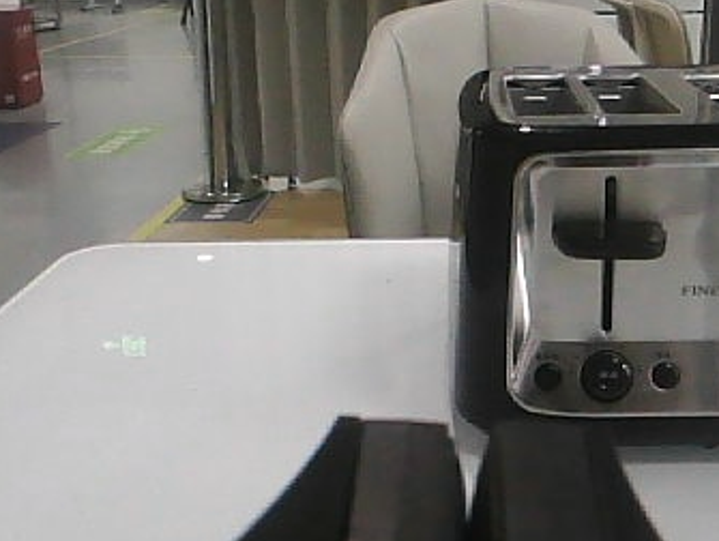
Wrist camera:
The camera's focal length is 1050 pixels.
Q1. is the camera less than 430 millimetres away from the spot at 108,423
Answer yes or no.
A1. no

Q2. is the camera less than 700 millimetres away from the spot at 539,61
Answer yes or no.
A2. no

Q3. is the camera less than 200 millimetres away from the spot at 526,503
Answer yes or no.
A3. yes

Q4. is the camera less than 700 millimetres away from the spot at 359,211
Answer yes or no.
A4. no

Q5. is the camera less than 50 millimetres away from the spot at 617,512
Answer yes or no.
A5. no

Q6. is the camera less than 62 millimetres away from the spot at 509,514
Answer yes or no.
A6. no

